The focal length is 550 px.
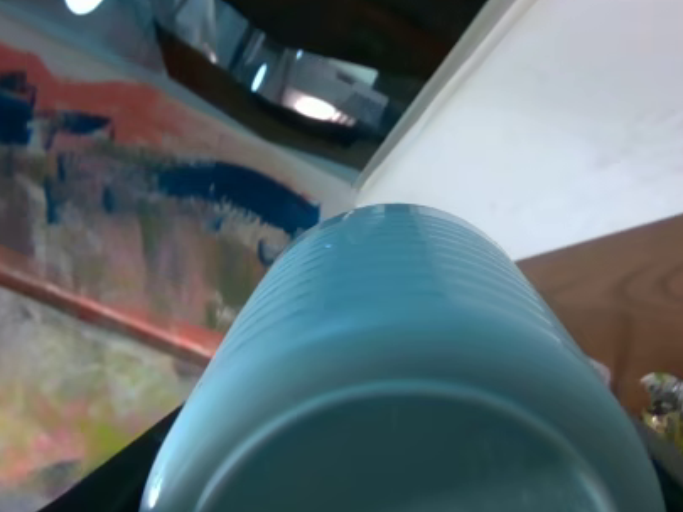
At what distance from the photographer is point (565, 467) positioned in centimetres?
6.4

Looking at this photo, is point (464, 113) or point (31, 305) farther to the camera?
point (31, 305)

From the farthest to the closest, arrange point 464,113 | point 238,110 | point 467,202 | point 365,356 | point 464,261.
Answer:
point 238,110 > point 467,202 > point 464,113 > point 464,261 > point 365,356

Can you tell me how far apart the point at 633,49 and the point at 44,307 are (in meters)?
1.112

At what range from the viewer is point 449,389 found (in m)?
0.063

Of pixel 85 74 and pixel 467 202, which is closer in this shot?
pixel 467 202

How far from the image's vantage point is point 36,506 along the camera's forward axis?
107.9 cm

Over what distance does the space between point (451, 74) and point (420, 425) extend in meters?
0.657

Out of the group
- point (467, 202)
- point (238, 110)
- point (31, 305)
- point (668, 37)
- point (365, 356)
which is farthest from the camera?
point (238, 110)

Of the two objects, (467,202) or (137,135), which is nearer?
(467,202)

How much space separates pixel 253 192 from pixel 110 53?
0.429m

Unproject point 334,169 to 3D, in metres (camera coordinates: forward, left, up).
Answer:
(1.274, 0.013, 0.201)

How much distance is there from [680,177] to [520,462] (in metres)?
0.687

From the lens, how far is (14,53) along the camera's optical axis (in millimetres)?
1198

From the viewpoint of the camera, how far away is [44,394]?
3.643 feet

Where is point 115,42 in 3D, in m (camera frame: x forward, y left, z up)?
(1.225, 0.483, 0.461)

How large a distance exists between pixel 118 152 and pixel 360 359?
1.251 metres

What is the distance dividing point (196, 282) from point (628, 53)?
94.1 cm

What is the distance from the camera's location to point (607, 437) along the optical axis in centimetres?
6.5

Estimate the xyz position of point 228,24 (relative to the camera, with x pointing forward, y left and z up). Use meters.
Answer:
(1.011, 0.202, 0.421)

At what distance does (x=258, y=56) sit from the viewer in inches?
41.04

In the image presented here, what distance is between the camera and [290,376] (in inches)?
2.59

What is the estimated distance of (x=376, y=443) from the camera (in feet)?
0.214
